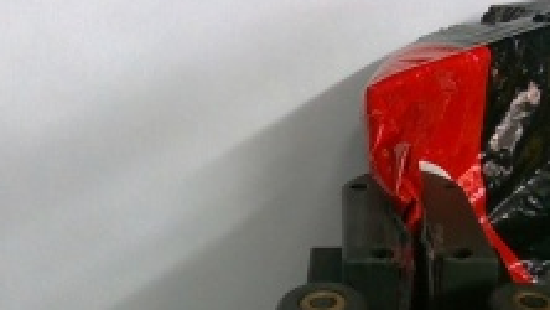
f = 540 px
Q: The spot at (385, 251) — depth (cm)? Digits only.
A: 7.9
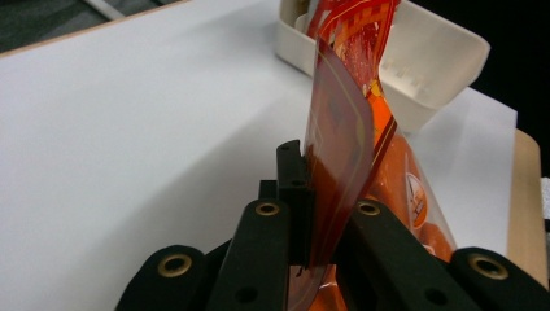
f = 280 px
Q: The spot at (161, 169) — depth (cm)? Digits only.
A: 23.7
